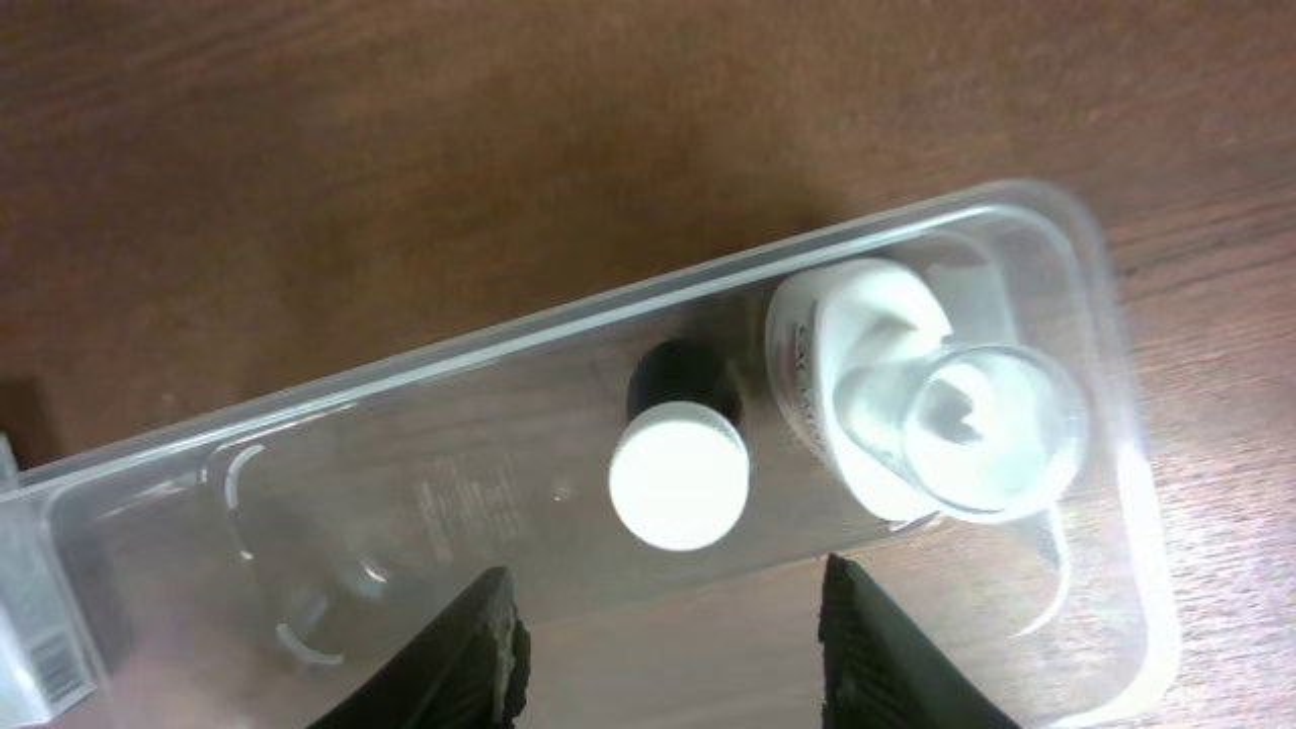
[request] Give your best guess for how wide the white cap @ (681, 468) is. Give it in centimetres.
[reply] 3 cm.
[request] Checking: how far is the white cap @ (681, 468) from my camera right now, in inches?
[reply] 6 in.
